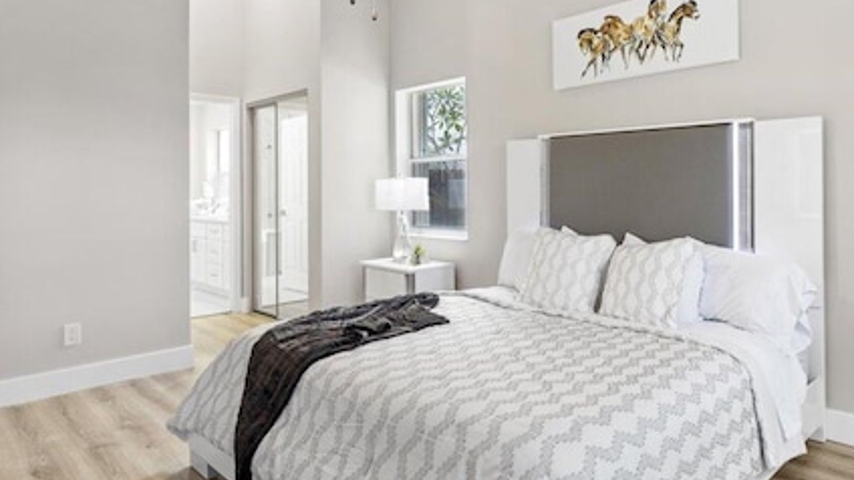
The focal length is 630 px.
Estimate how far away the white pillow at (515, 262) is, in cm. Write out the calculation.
Opposite edges: (530, 227), (510, 288)
True size: about 38.7 cm
Apparent size = sqrt((530 - 510)^2 + (288 - 227)^2) = 64 px
Depth = focal length * true size / apparent size = 630 * 38.7 / 64 = 381.0 cm
